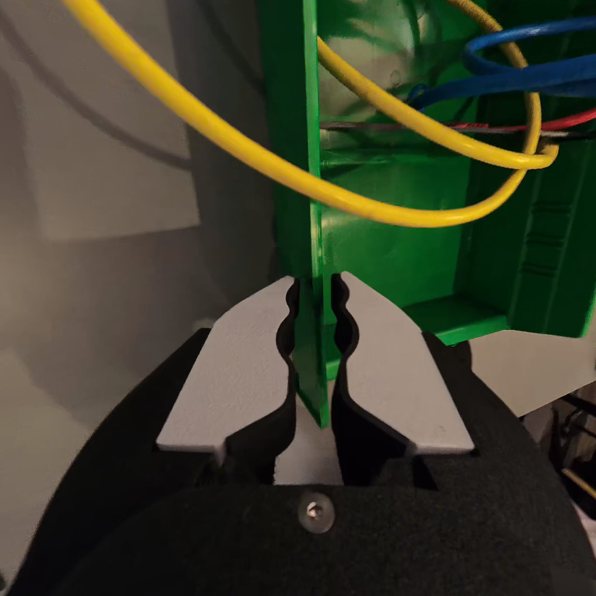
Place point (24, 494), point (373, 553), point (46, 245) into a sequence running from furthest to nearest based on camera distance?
point (24, 494)
point (46, 245)
point (373, 553)

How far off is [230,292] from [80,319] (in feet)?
0.29

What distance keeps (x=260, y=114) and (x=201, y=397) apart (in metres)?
0.18

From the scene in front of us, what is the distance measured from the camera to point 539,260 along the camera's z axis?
218 mm

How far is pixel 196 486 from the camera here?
5.8 centimetres

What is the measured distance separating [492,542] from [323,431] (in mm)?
258

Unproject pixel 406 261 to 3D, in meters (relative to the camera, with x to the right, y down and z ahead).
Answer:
(0.093, -0.032, 0.252)

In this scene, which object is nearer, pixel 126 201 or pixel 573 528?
pixel 573 528

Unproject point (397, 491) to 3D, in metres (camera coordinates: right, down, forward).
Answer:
(0.017, 0.033, 0.051)

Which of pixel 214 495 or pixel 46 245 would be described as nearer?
pixel 214 495

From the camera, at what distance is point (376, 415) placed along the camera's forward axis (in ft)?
0.22

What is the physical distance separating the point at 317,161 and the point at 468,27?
19.4cm

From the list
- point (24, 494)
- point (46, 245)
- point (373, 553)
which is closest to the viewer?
point (373, 553)

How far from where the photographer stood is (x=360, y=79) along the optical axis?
0.12 metres

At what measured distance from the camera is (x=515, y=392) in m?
0.39

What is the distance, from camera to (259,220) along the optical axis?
0.684 ft

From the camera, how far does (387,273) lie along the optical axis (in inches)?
9.81

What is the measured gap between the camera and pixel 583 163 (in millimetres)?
185

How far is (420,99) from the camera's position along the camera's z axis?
15.1 centimetres

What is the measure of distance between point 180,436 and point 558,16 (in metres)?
0.30

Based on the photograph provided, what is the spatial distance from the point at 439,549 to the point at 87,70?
0.742ft

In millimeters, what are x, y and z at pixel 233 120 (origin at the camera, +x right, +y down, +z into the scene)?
(-38, -106, 185)

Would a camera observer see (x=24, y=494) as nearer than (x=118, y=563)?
No
